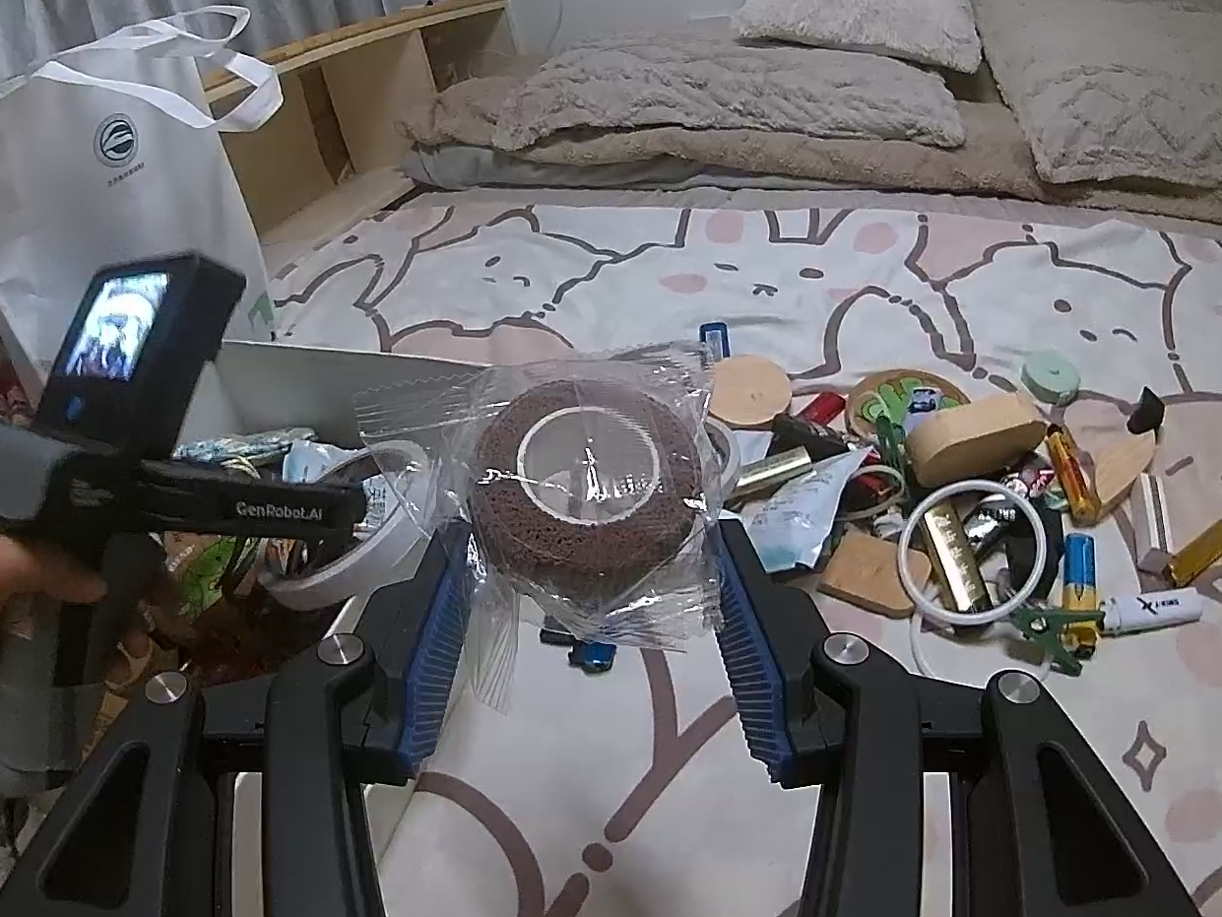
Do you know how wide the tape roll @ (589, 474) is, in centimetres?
Close to 4.6 centimetres.

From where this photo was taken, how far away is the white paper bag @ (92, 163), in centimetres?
32.8 centimetres from the camera.

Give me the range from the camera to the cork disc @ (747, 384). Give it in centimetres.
Around 42.4 centimetres.

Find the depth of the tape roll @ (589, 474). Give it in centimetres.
Depth: 12.1 centimetres.

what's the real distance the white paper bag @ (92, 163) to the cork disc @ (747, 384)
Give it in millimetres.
Best guess: 535 millimetres.

